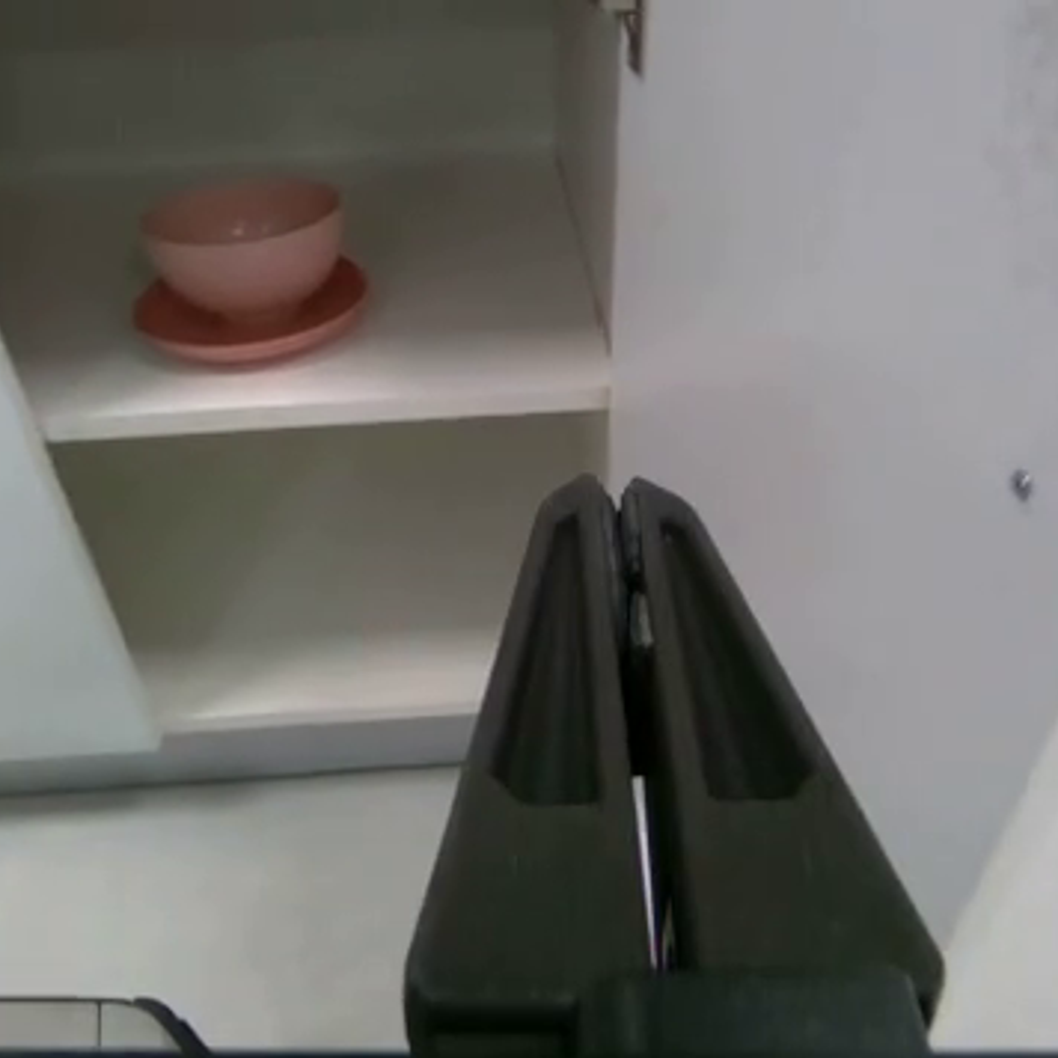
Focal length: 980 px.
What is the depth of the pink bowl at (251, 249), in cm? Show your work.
True size ≈ 12.4 cm
Endpoints: (147, 249), (337, 249)
Size in pixels = 337 - 147 = 190 px
Depth = focal length * true size / size in pixels = 980 * 12.4 / 190 = 64.0 cm
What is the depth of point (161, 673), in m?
0.821
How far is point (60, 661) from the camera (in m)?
0.705
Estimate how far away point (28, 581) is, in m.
0.659
